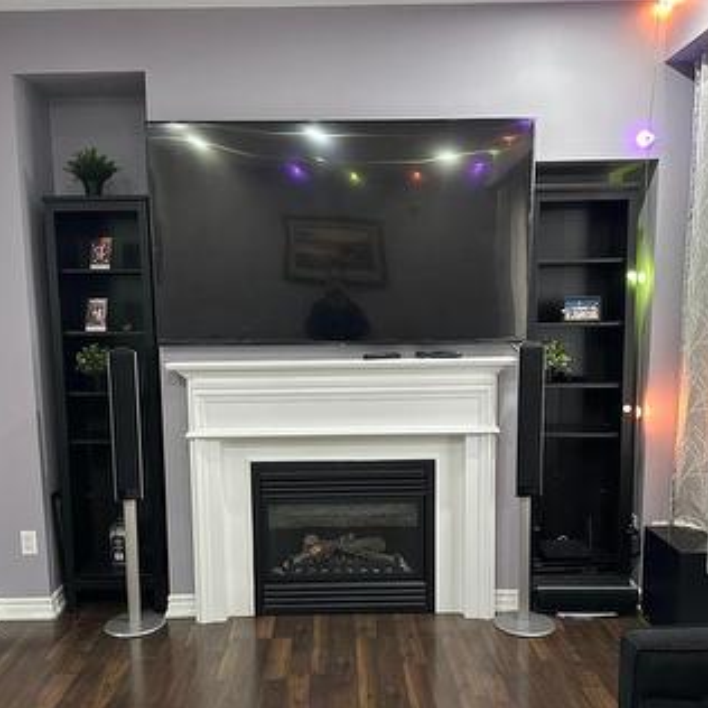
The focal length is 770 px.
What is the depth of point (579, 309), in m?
3.826
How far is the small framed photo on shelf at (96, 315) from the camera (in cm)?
389.8
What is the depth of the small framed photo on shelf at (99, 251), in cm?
384.2
